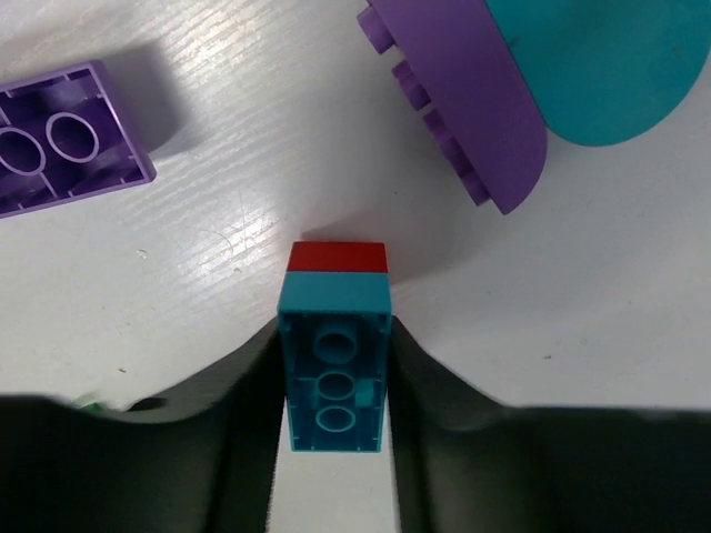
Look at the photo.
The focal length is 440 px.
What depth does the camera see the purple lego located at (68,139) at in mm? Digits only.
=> 117
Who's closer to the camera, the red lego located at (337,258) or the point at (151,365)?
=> red lego located at (337,258)
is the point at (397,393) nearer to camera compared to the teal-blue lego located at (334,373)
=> Yes
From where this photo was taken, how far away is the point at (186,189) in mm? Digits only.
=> 144
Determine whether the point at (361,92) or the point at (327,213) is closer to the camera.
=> point at (361,92)
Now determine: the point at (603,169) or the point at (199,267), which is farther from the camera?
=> point at (199,267)
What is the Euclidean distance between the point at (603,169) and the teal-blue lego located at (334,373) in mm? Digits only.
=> 107
